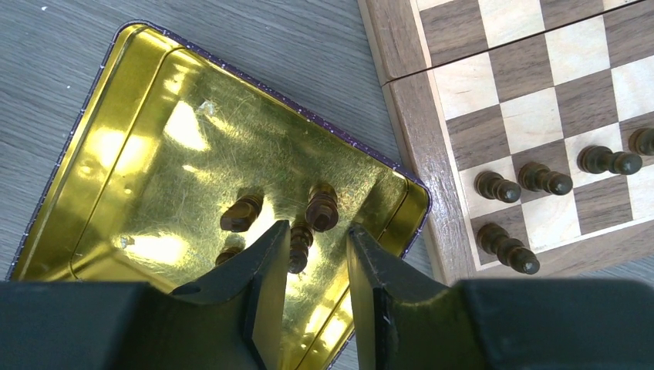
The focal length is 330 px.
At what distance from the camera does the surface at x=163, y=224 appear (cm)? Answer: Around 21.4 cm
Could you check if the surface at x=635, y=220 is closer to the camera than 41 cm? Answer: Yes
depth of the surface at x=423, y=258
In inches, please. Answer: Around 8.8 in
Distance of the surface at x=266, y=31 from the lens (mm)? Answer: Around 198 mm
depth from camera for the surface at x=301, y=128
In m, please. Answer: Around 0.202 m
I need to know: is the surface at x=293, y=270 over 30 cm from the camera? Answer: No
